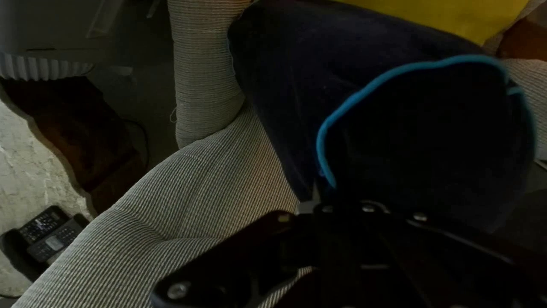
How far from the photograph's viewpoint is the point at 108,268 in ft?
1.20

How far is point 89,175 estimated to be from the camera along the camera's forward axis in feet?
2.38

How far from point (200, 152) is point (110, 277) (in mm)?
225

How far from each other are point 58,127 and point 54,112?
3.6 centimetres

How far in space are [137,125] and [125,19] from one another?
2.577 ft

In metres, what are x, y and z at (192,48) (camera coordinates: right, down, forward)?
(-0.130, -0.169, 0.490)

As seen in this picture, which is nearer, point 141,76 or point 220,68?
point 220,68

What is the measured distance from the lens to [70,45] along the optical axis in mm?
422

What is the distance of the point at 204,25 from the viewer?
473mm

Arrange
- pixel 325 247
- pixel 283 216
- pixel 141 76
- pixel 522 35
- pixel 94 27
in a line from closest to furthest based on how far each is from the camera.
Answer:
pixel 325 247
pixel 283 216
pixel 94 27
pixel 522 35
pixel 141 76

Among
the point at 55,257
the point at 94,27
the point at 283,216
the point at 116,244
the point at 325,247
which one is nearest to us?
the point at 325,247

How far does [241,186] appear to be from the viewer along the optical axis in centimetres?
51.2

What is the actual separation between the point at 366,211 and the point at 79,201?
746 mm

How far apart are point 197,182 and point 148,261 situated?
5.40 inches

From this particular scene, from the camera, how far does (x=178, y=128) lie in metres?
0.58

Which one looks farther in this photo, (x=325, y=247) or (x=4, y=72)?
(x=4, y=72)

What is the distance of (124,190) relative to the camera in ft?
2.72

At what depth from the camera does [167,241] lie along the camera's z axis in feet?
1.41

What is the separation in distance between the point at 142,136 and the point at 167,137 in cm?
9.9

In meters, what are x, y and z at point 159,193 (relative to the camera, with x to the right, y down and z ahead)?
(-0.171, 0.055, 0.462)

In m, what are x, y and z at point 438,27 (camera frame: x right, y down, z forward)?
(0.227, -0.180, 0.437)

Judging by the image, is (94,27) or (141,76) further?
(141,76)

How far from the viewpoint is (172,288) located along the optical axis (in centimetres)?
8.5
